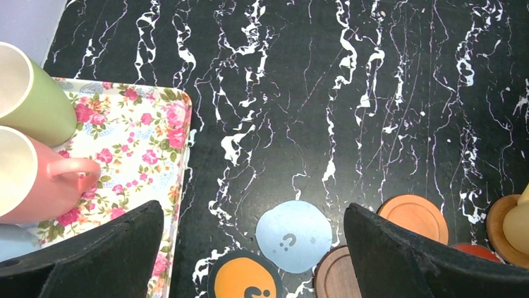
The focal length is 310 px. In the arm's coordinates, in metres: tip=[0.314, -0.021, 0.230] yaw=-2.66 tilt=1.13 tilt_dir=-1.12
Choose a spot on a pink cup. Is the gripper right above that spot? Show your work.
Pink cup: at (22, 167)
Going straight down, the gripper lands at: (241, 233)
Error right in the picture ≈ -0.229 m
Error up in the picture ≈ 0.062 m
Picture right, in the arm's axes = (cos(yaw), sin(yaw)) = (cos(-2.66), sin(-2.66)) = (-0.886, -0.463)
Picture up, in the arm's axes = (-sin(yaw), cos(yaw)) = (0.463, -0.886)
Move = error right · picture right + error up · picture up = -0.229 · (-0.886, -0.463) + 0.062 · (0.463, -0.886) = (0.232, 0.051) m
Goal = tip + move = (0.314, -0.021) + (0.232, 0.051) = (0.546, 0.030) m
Distance to move = √(0.232² + 0.051²) = 0.238 m
Lined up (within 0.02 m)? 0.238 ≥ 0.02, so no
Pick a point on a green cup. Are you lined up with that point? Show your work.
Green cup: at (10, 94)
Going straight down, the gripper lands at: (241, 233)
Error right in the picture ≈ -0.252 m
Error up in the picture ≈ 0.140 m
Picture right, in the arm's axes = (cos(yaw), sin(yaw)) = (cos(-2.66), sin(-2.66)) = (-0.886, -0.463)
Picture up, in the arm's axes = (-sin(yaw), cos(yaw)) = (0.463, -0.886)
Move = error right · picture right + error up · picture up = -0.252 · (-0.886, -0.463) + 0.140 · (0.463, -0.886) = (0.288, -0.007) m
Goal = tip + move = (0.314, -0.021) + (0.288, -0.007) = (0.602, -0.028) m
Distance to move = √(0.288² + (-0.007)²) = 0.288 m
Lined up (within 0.02 m)? 0.288 ≥ 0.02, so no
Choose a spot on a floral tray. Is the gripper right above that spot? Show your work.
Floral tray: at (131, 134)
Going straight down, the gripper lands at: (241, 233)
Error right in the picture ≈ -0.136 m
Error up in the picture ≈ 0.117 m
Picture right, in the arm's axes = (cos(yaw), sin(yaw)) = (cos(-2.66), sin(-2.66)) = (-0.886, -0.463)
Picture up, in the arm's axes = (-sin(yaw), cos(yaw)) = (0.463, -0.886)
Move = error right · picture right + error up · picture up = -0.136 · (-0.886, -0.463) + 0.117 · (0.463, -0.886) = (0.175, -0.041) m
Goal = tip + move = (0.314, -0.021) + (0.175, -0.041) = (0.489, -0.062) m
Distance to move = √(0.175² + (-0.041)²) = 0.180 m
Lined up (within 0.02 m)? 0.180 ≥ 0.02, so no
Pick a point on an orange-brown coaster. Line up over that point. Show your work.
Orange-brown coaster: at (407, 210)
Going straight down, the gripper lands at: (241, 233)
Error right in the picture ≈ 0.201 m
Error up in the picture ≈ 0.029 m
Picture right, in the arm's axes = (cos(yaw), sin(yaw)) = (cos(-2.66), sin(-2.66)) = (-0.886, -0.463)
Picture up, in the arm's axes = (-sin(yaw), cos(yaw)) = (0.463, -0.886)
Move = error right · picture right + error up · picture up = 0.201 · (-0.886, -0.463) + 0.029 · (0.463, -0.886) = (-0.165, -0.119) m
Goal = tip + move = (0.314, -0.021) + (-0.165, -0.119) = (0.149, -0.140) m
Distance to move = √((-0.165)² + (-0.119)²) = 0.203 m
Lined up to begin with (within 0.02 m)? 0.203 ≥ 0.02, so no
